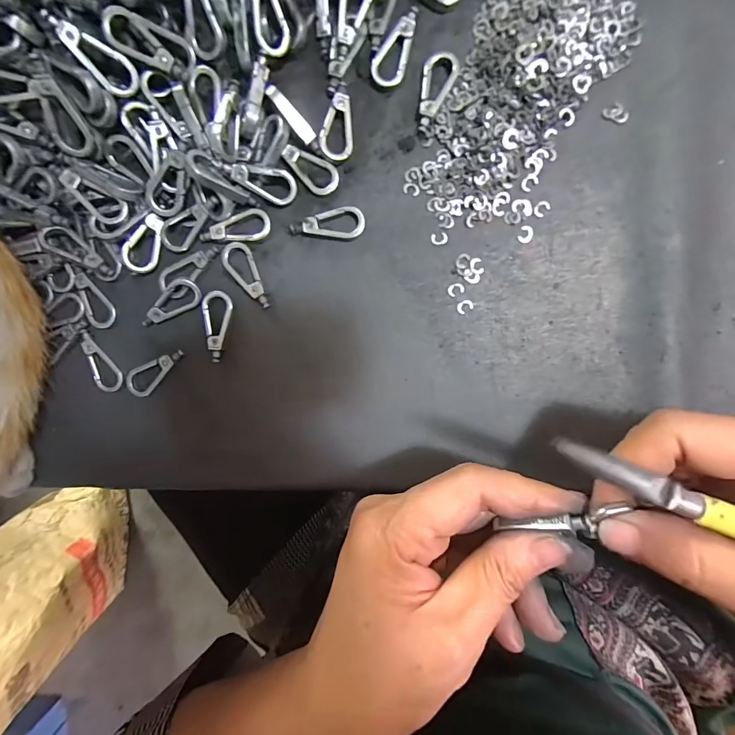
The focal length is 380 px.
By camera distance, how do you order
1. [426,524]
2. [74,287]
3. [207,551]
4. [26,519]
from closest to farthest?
[426,524], [74,287], [207,551], [26,519]

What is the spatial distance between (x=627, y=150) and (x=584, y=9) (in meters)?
0.065

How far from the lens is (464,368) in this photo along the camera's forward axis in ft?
0.645

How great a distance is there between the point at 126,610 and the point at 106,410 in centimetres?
121.5

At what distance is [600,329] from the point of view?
189mm

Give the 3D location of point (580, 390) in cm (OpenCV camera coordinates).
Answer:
(10.8, 1.1, 19.2)

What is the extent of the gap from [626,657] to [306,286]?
13.93 inches

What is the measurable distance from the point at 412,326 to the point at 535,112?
11.5cm

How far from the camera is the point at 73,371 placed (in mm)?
207

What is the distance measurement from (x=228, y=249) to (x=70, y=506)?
3.220 feet

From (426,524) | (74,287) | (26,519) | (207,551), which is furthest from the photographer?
(26,519)

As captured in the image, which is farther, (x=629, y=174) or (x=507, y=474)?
(x=629, y=174)

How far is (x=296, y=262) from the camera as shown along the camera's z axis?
199mm

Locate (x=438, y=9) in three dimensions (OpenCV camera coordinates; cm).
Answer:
(3.4, -17.2, 18.2)

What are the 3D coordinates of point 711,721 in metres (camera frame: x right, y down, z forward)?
(0.290, 0.298, 0.319)

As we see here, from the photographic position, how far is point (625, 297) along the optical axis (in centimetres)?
18.5

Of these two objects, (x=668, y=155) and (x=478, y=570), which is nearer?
(x=478, y=570)

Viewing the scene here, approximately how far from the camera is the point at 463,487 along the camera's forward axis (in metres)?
0.143

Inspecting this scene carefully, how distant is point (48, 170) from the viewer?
7.19 inches

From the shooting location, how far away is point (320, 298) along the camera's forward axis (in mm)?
202

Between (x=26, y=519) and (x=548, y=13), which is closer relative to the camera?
(x=548, y=13)

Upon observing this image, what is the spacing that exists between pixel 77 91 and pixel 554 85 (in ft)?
0.724

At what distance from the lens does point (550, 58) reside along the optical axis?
173 mm
